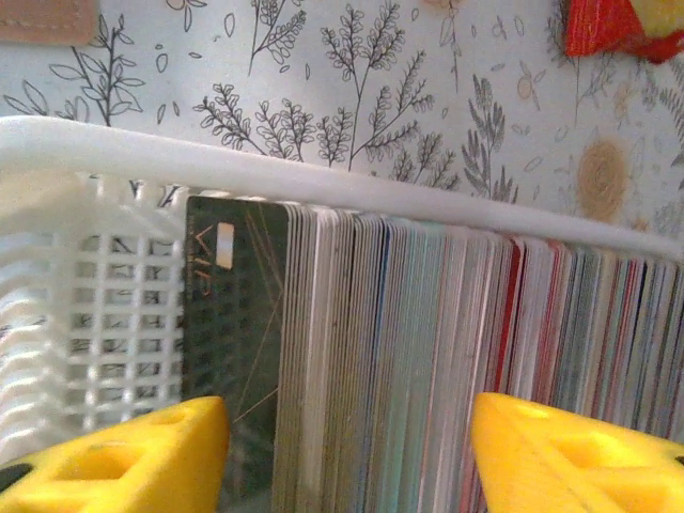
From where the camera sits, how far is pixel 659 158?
0.25 m

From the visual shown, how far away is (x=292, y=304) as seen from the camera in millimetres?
86

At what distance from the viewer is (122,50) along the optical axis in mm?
112

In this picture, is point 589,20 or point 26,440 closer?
point 26,440

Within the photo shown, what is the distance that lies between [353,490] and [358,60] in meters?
0.13

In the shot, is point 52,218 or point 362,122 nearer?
point 52,218

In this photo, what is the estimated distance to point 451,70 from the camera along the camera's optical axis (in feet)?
0.54

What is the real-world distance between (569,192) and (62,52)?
21.7cm

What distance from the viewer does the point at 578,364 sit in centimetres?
13.9

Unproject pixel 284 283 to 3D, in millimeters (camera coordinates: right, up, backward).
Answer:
(-12, -6, -86)

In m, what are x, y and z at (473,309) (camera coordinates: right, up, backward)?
(0.034, -0.014, -0.111)

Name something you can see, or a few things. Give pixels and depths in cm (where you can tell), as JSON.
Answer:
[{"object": "white tray", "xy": [321, 171]}, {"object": "credit cards", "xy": [450, 353], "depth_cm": 10.9}]

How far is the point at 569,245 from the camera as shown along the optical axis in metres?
0.13

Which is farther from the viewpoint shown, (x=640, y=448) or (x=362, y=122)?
(x=362, y=122)

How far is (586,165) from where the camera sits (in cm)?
21.6

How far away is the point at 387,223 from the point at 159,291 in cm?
7.3

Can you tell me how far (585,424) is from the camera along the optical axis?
0.239ft
